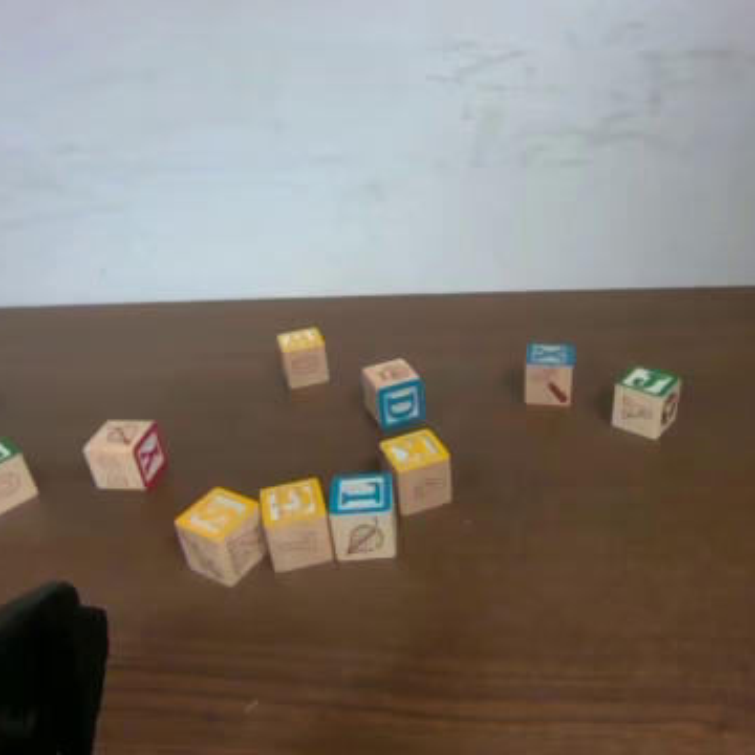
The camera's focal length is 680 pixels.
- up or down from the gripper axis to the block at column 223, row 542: down
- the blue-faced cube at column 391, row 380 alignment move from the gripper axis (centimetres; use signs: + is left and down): +2.1, +11.4
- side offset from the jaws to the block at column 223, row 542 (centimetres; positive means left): +9.4
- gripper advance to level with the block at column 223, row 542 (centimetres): 18.7
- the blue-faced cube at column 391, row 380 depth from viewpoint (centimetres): 43.8
